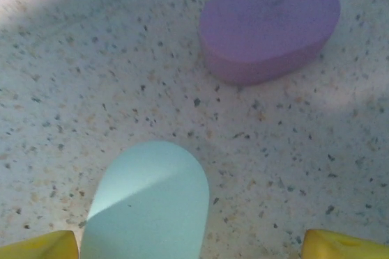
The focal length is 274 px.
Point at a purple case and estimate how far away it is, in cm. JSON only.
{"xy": [270, 25], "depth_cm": 10.9}
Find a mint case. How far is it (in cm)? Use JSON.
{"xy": [146, 224], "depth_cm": 8.9}
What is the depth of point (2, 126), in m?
0.135
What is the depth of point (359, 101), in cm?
12.2
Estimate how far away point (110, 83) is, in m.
0.137
